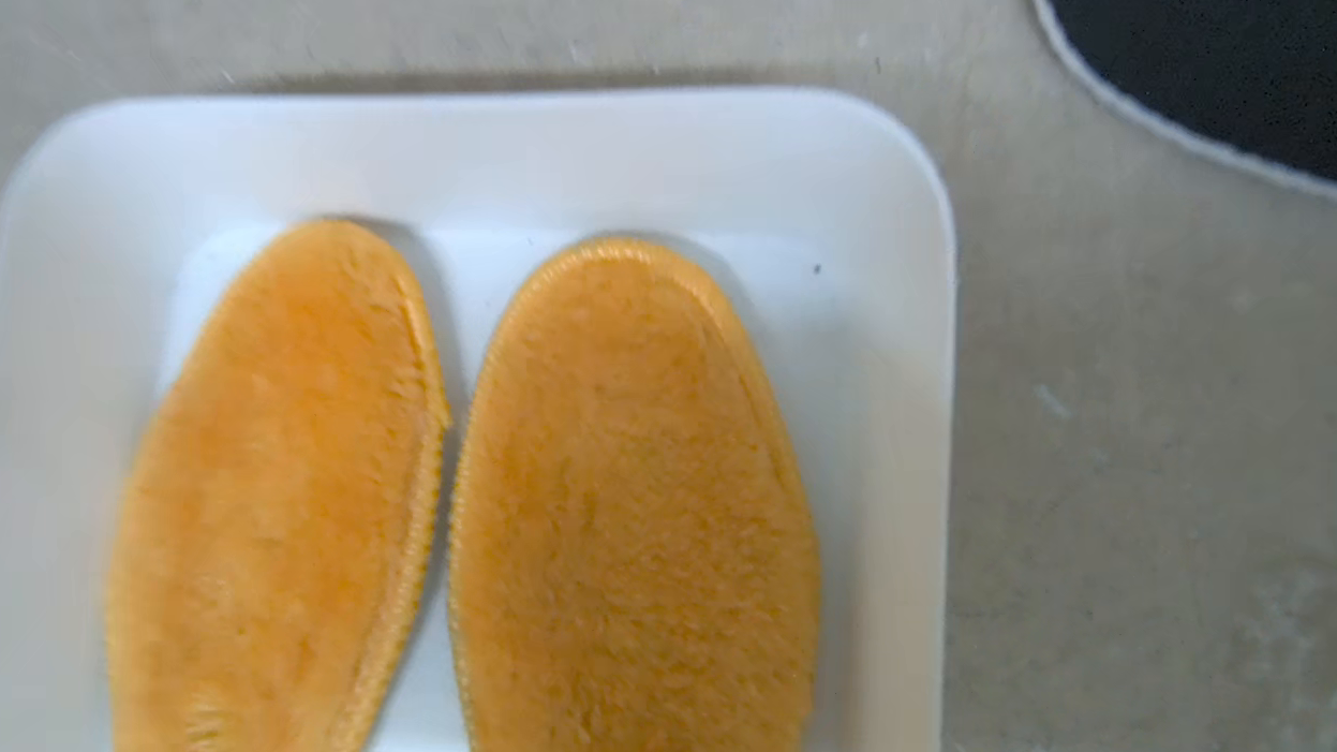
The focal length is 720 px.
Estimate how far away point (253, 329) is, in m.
0.168
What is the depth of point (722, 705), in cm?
14.4
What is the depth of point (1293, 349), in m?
0.150
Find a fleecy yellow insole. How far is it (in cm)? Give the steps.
Position in the image: (634, 537)
Edges: (459, 671), (813, 671)
Size in the image = 813 - 459 = 354 px
Real size ≈ 7.3 cm
Distance = focal length · real size / size in the image = 720 · 7.3 / 354 = 14.8 cm
